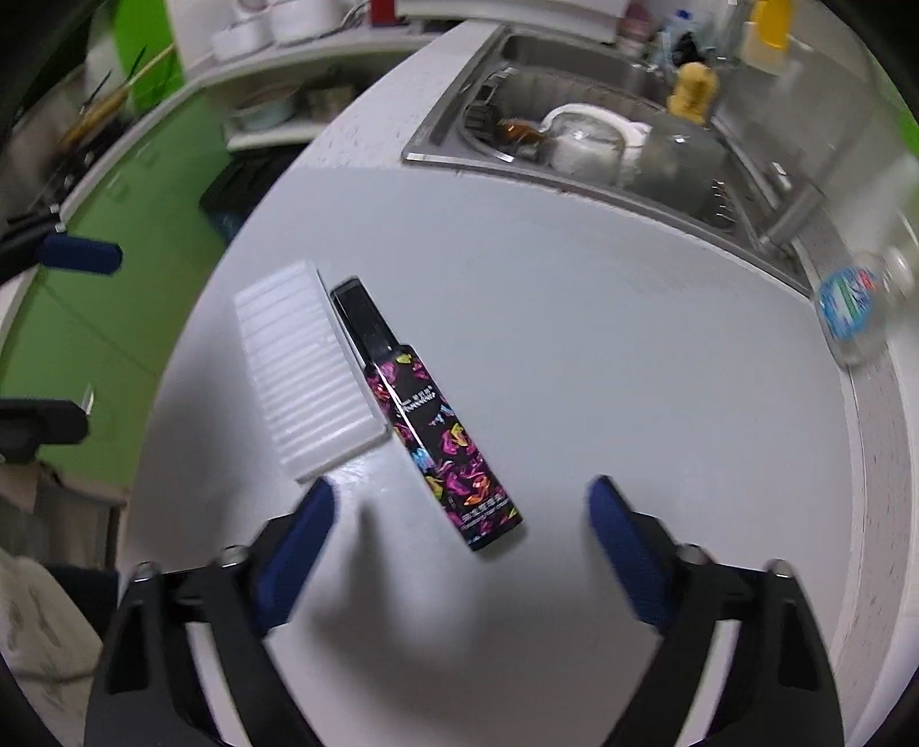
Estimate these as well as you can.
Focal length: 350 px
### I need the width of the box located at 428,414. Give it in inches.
0.9

